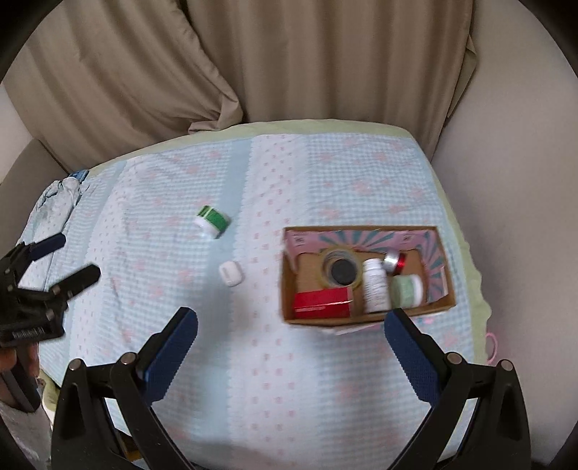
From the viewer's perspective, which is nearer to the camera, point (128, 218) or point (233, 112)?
point (128, 218)

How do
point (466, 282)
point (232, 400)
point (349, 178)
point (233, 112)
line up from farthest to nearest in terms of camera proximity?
point (233, 112), point (349, 178), point (466, 282), point (232, 400)

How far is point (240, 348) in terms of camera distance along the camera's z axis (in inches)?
15.98

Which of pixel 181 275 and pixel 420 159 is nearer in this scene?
pixel 181 275

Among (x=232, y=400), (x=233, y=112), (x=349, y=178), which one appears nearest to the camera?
(x=232, y=400)

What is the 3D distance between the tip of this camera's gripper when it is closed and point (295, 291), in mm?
307

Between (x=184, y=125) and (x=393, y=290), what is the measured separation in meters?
1.017

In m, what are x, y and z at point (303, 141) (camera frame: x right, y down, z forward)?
(0.046, -0.337, 0.650)

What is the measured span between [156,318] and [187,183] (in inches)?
16.09

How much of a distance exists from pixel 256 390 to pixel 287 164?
57.9 centimetres

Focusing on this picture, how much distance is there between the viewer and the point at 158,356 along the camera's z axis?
6.6 centimetres

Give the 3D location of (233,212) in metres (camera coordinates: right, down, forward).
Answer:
(-0.145, -0.089, 0.555)

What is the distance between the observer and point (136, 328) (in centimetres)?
42.5

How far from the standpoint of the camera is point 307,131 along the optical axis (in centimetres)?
68.0

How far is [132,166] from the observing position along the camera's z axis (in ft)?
2.311

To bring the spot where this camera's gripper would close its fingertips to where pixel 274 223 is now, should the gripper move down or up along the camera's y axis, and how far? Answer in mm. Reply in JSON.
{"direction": "up", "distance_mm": 94}

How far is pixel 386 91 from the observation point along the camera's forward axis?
65.3 centimetres

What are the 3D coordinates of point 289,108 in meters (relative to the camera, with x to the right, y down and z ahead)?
(0.001, -0.547, 0.750)

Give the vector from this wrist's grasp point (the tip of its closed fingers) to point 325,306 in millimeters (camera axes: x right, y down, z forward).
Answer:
(61, 67, 245)

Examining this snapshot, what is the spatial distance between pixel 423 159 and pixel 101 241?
111.0 cm

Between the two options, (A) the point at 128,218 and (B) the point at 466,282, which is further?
(A) the point at 128,218

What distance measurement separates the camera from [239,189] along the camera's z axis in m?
0.588

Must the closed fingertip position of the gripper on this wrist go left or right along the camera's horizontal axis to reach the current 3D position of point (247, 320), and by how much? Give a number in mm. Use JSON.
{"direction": "left", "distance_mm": 87}

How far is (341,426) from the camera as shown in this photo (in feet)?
1.011

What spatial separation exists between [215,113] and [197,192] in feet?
1.254

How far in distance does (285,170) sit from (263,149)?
12.7 cm

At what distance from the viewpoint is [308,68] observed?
0.583 meters
